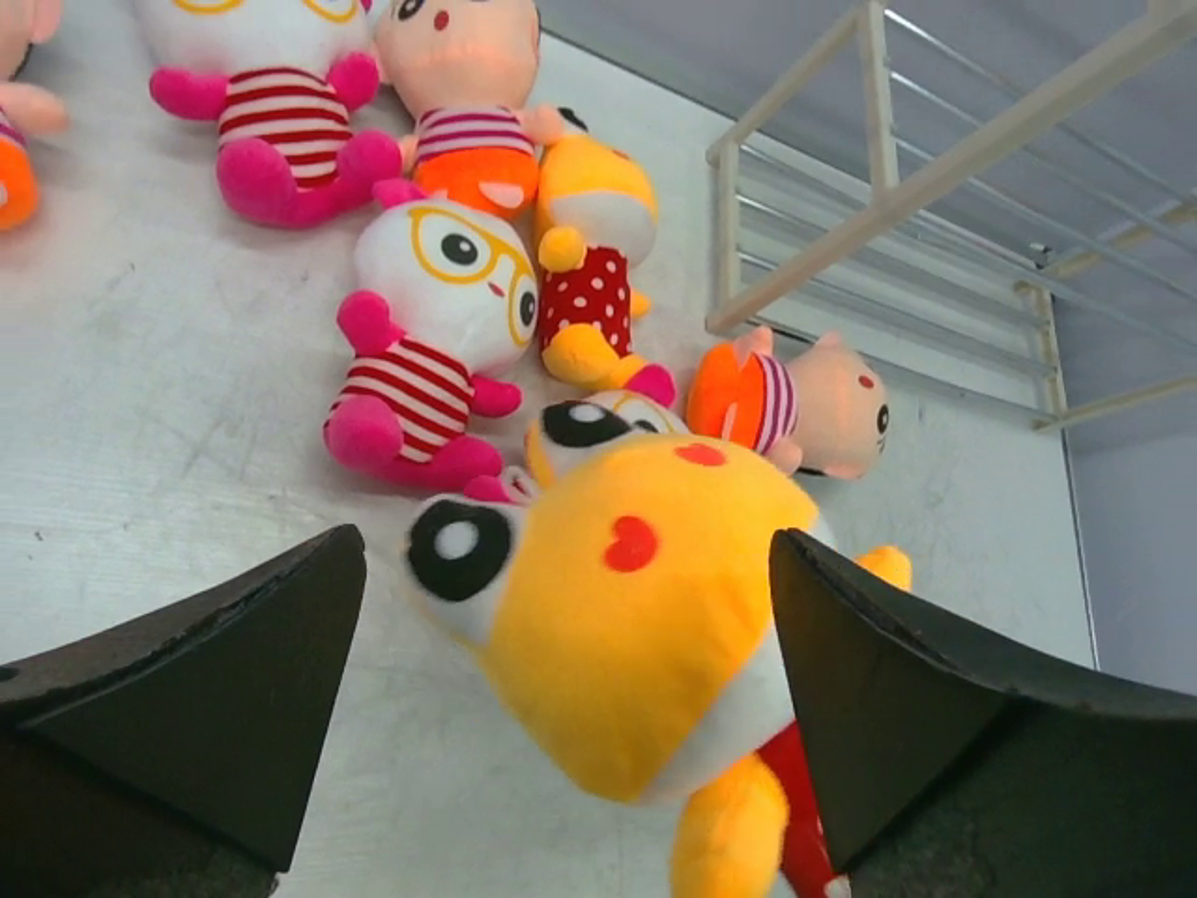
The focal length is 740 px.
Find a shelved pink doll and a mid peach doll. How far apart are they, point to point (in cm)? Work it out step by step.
Shelved pink doll: pixel (272, 70), depth ≈ 42.7 cm
Mid peach doll: pixel (459, 60), depth ≈ 46.6 cm
Offset in the image plane ≈ 10.6 cm
Depth offset = 46.6 - 42.7 = 3.9 cm
Total distance = √(offset in the image plane² + depth offset²) = √(10.6² + 3.9²) = 11.3 cm
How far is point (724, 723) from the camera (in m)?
0.165
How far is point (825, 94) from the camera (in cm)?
71.1
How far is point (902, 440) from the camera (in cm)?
70.5
